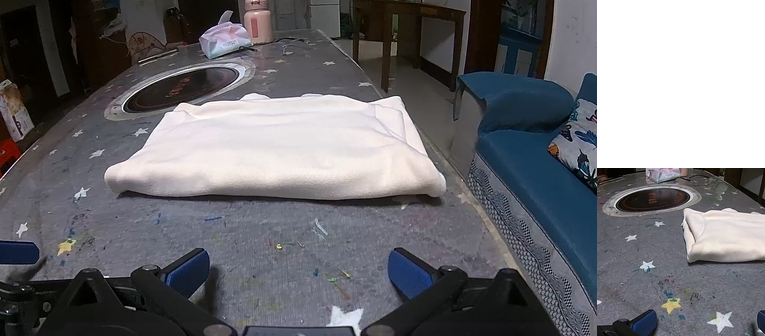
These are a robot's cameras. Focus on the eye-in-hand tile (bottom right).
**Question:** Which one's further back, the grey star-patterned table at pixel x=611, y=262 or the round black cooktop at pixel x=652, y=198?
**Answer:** round black cooktop

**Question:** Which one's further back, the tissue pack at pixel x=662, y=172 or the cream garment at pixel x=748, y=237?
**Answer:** tissue pack

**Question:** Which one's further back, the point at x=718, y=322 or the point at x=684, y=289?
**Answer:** point at x=684, y=289

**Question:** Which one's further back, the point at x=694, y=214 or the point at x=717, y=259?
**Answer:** point at x=694, y=214

